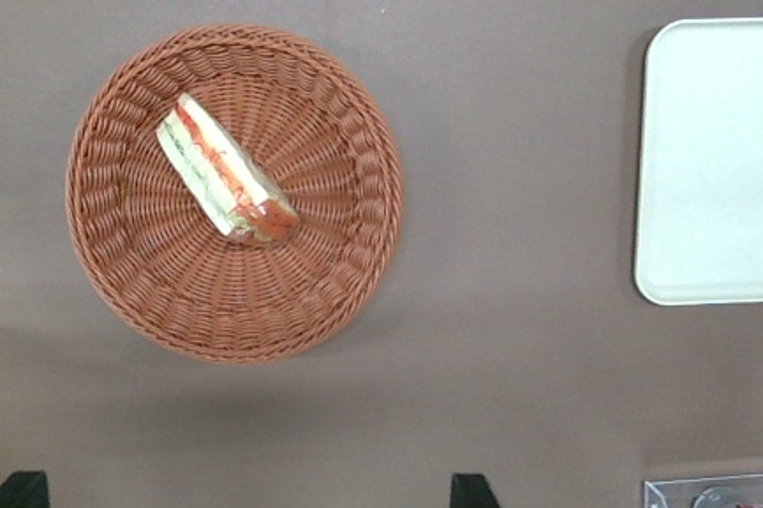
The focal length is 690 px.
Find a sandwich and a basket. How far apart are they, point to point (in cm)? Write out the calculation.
Sandwich: pixel (228, 171), depth ~ 53.8 cm
Basket: pixel (117, 239), depth ~ 63.0 cm
Offset in the image plane ~ 12.3 cm
Depth offset = 63.0 - 53.8 = 9.2 cm
Straight-line distance = sqrt(offset in the image plane**2 + depth offset**2) = sqrt(12.3**2 + 9.2**2) = 15.4 cm
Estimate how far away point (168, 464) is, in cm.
69.4
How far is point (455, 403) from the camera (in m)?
0.685
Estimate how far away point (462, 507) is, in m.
0.134
